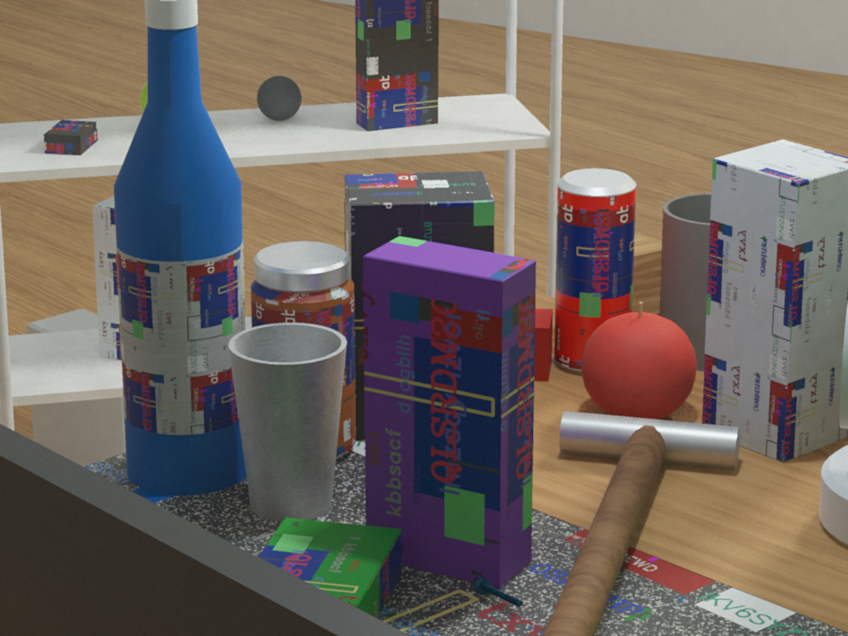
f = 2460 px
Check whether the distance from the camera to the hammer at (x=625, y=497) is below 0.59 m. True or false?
False.
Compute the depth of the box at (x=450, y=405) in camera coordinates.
1.35 m or so.
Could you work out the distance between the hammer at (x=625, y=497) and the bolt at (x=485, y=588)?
Straight line: 0.12 m.
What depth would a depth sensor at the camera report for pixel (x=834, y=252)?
Estimated at 1.52 m.
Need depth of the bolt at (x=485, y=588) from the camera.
Looks like 1.36 m.
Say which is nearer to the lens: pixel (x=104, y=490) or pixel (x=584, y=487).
I'd say pixel (x=104, y=490).
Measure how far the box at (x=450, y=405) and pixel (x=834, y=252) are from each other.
Somewhere around 0.30 m.
